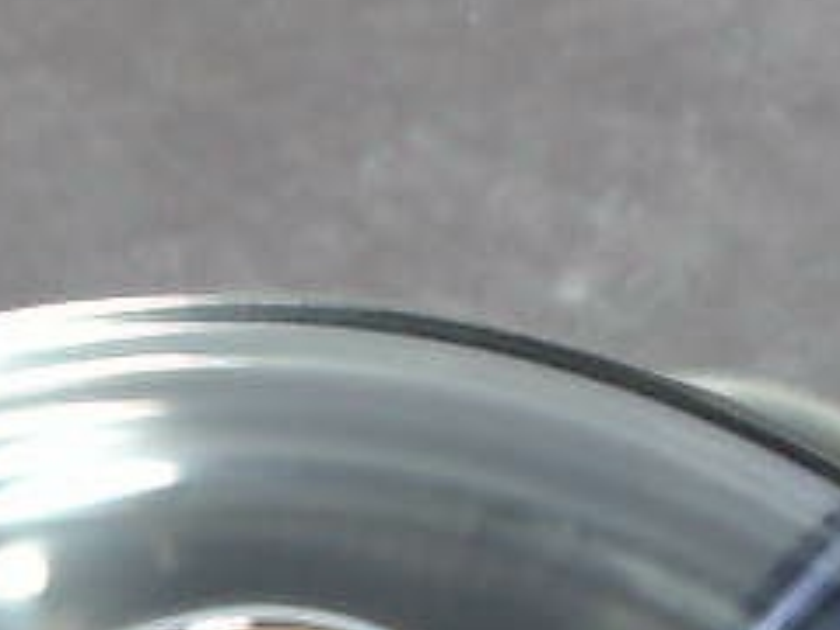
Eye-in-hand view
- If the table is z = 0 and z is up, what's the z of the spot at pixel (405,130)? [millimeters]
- 0 millimetres
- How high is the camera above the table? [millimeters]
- 299 millimetres
